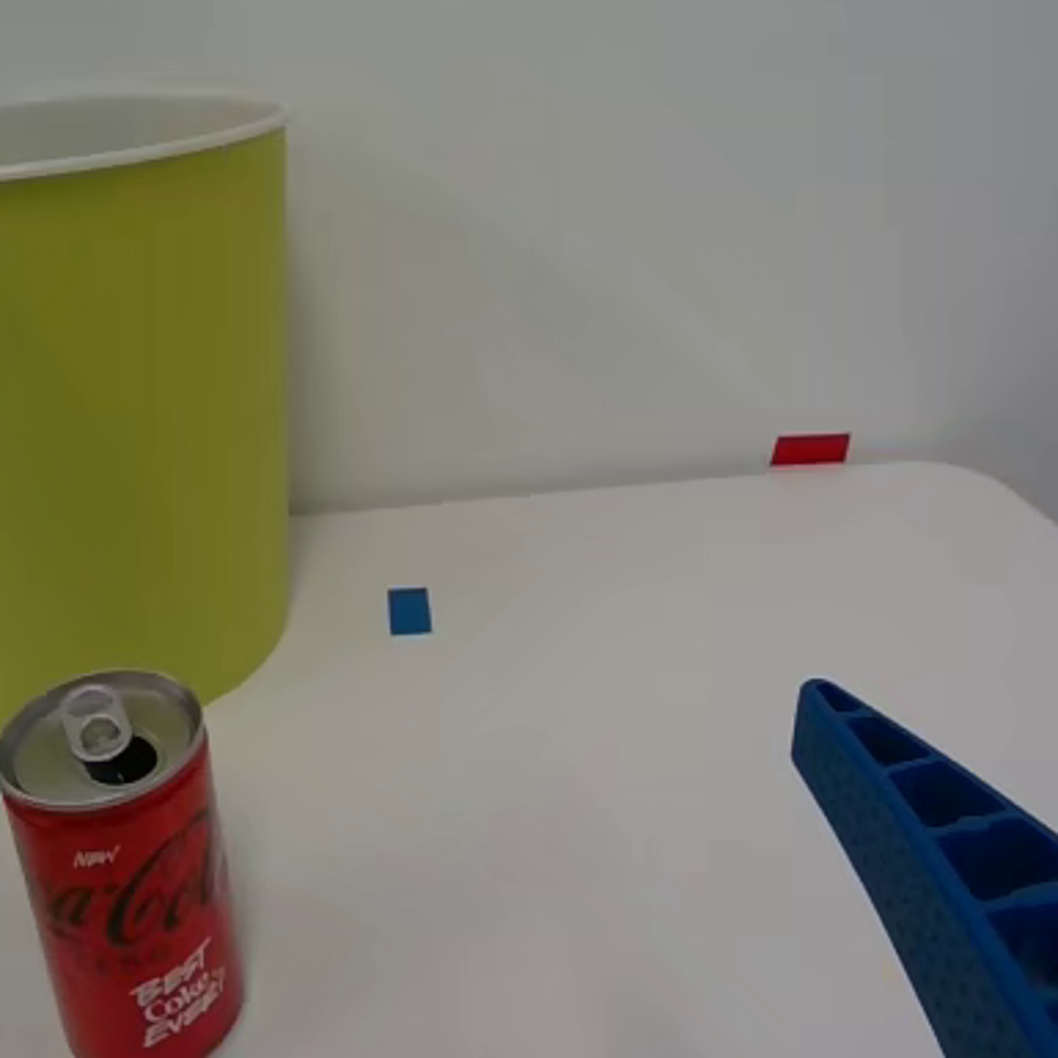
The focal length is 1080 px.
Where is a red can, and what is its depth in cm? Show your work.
Location: (111, 809)
Endpoints: (32, 892), (225, 860)
Apparent span = sqrt((225 - 32)^2 + (892 - 860)^2) = 196 px
Physical span ≈ 4.9 cm
Distance = focal length * physical span / apparent span = 1080 * 4.9 / 196 = 27.0 cm
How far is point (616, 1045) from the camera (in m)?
0.299
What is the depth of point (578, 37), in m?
0.504
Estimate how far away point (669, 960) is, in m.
0.324
